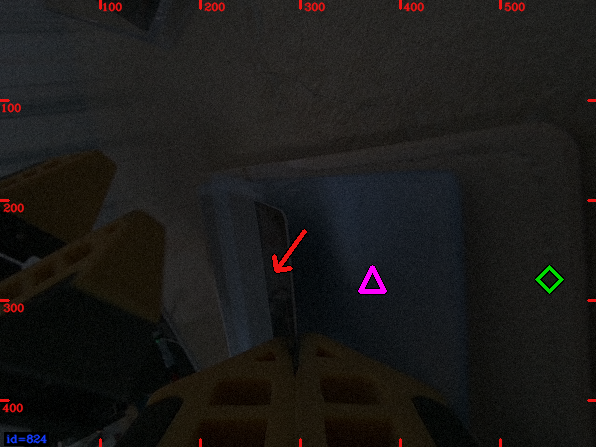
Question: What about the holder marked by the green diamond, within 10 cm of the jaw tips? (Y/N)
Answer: Y

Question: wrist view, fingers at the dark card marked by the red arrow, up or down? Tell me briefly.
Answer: Should be up.

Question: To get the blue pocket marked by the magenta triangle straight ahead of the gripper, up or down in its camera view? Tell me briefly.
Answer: Nudge it up.

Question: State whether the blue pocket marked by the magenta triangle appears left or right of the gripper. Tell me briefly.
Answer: right

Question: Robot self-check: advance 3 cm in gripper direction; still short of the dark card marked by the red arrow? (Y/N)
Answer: N

